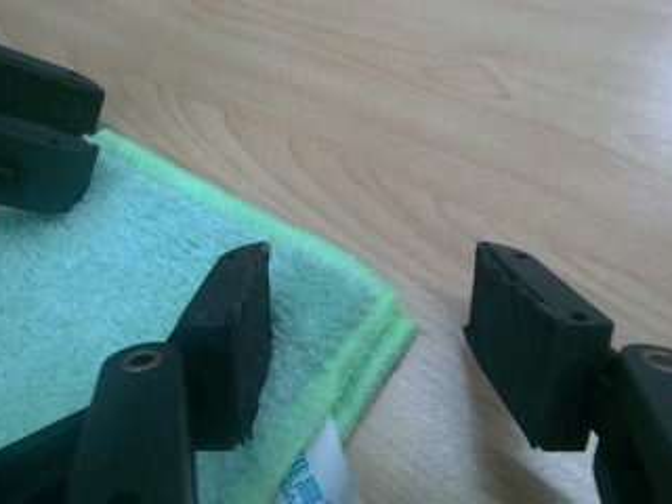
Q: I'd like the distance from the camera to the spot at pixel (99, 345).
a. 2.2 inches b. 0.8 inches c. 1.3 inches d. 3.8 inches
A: d. 3.8 inches
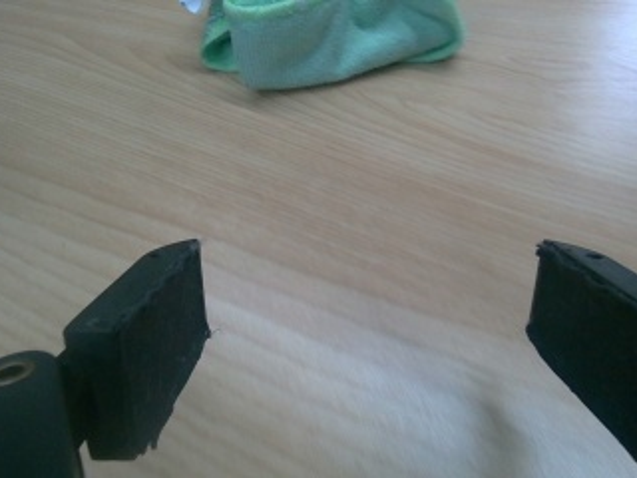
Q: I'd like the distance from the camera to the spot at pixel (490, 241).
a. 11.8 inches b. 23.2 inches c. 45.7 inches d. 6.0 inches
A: d. 6.0 inches
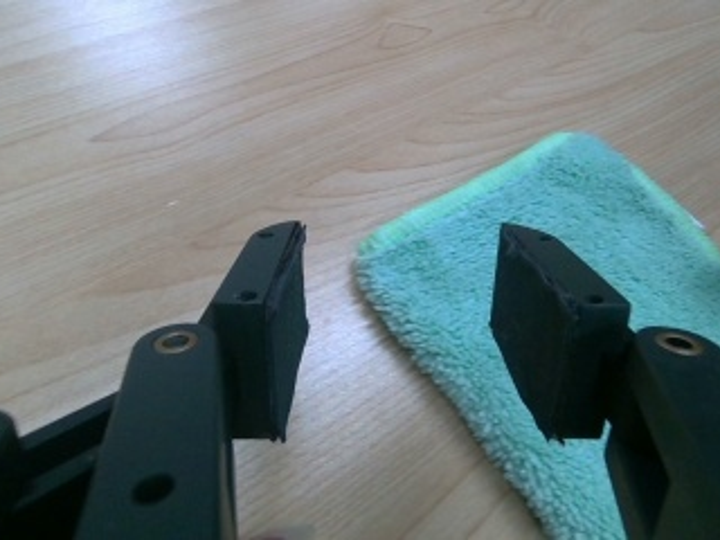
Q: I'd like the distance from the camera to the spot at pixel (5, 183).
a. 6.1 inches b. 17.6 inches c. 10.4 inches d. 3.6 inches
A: a. 6.1 inches
